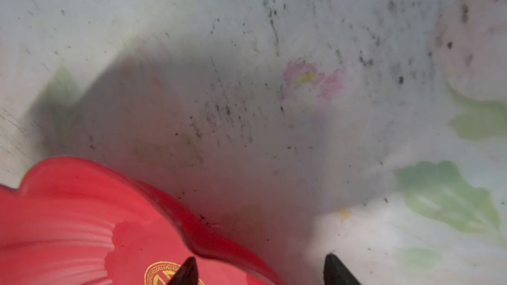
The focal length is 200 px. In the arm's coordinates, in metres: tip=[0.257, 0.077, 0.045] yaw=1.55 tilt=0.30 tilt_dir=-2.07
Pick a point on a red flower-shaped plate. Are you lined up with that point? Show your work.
Red flower-shaped plate: at (77, 243)
Where the gripper would land: (271, 218)
Gap right in the image ~ -0.128 m
Gap up in the image ~ -0.023 m
Image right, in the arm's axes = (cos(yaw), sin(yaw)) = (cos(1.55), sin(1.55)) = (0.021, 1.000)
Image up, in the arm's axes = (-sin(yaw), cos(yaw)) = (-1.000, 0.021)
Move = gap right * image right + gap up * image up = -0.128 * (0.021, 1.000) + (-0.023) * (-1.000, 0.021) = (0.020, -0.128) m
New position = tip + move = (0.257, 0.077) + (0.020, -0.128) = (0.277, -0.051) m
Distance to move = sqrt(0.020**2 + (-0.128)**2) = 0.130 m
Lined up (within 0.02 m)? 0.130 >= 0.02, so no
